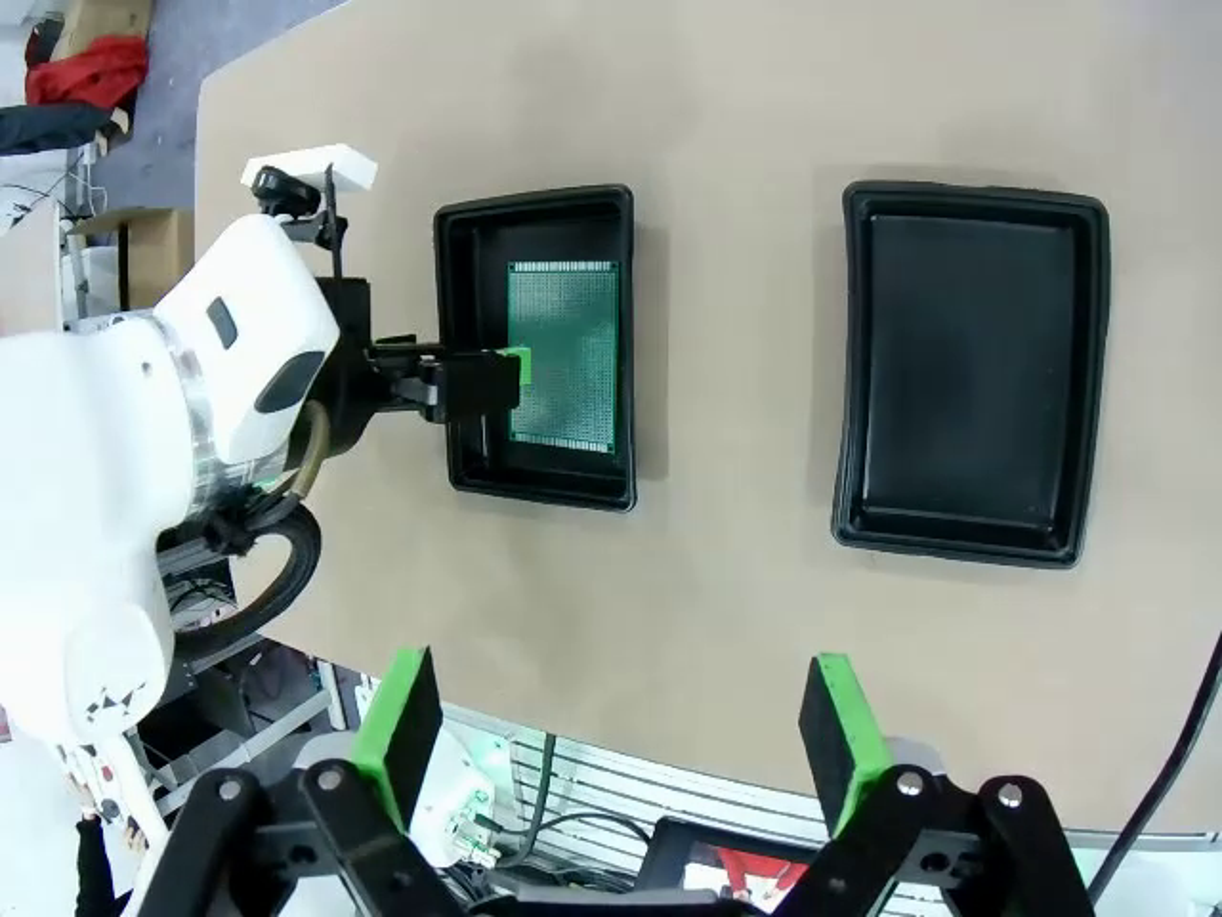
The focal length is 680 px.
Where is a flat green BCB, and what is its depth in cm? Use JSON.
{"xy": [568, 352], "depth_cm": 42.9}
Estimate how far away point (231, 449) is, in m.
0.229
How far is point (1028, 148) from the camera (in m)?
0.284
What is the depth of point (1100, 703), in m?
0.330
